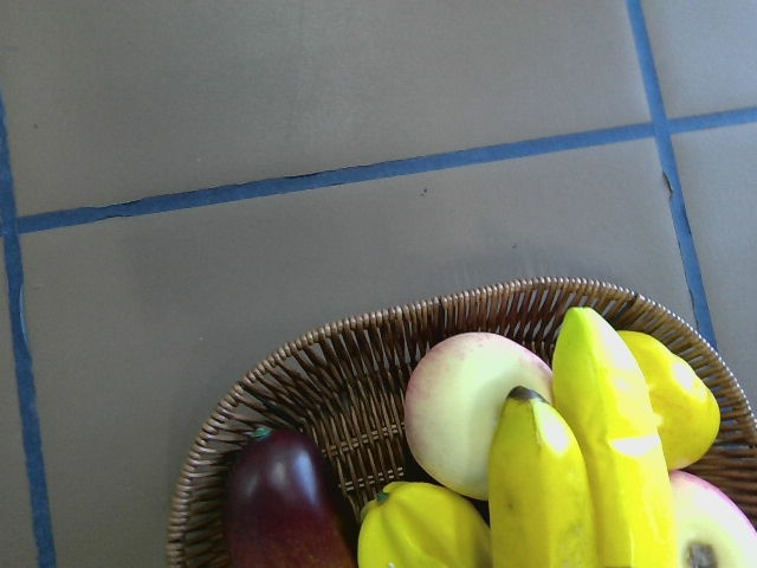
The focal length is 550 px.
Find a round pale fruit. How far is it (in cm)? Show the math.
Position in the image: (466, 375)
Opposite edges: (425, 470), (511, 341)
Apparent size = √((511 − 425)² + (470 − 341)²) = 155 px
Actual size ≈ 7.4 cm
Distance from the camera = focal length × actual size ÷ apparent size = 550 × 7.4 ÷ 155 = 26.3 cm
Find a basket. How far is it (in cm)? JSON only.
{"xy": [332, 385], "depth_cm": 30.3}
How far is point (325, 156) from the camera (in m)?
0.33
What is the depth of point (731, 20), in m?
0.36
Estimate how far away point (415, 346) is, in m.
0.30
